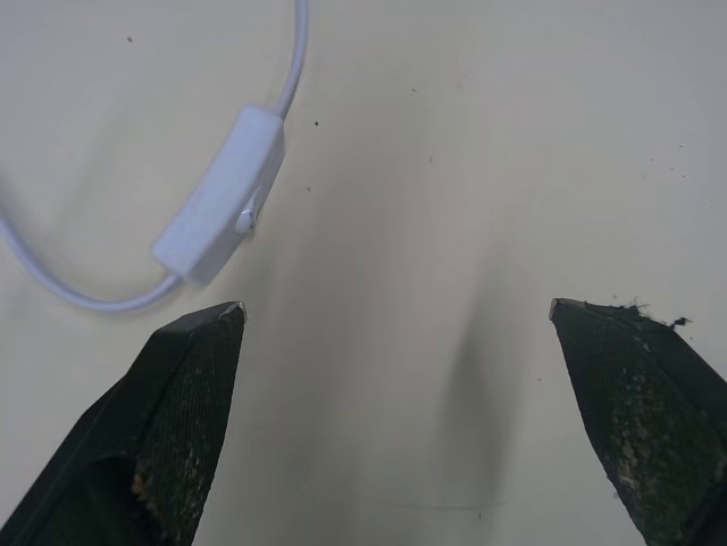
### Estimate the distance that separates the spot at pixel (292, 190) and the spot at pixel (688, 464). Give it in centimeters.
12.7 centimeters or so.

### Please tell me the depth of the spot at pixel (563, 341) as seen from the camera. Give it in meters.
I'd say 0.096 meters.

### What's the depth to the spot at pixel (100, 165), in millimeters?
About 151 millimeters from the camera.

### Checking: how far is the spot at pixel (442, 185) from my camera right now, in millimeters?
Its depth is about 156 millimeters.

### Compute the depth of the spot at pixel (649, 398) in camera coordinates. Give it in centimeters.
About 6.9 centimeters from the camera.

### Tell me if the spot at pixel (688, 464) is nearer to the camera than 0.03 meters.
no

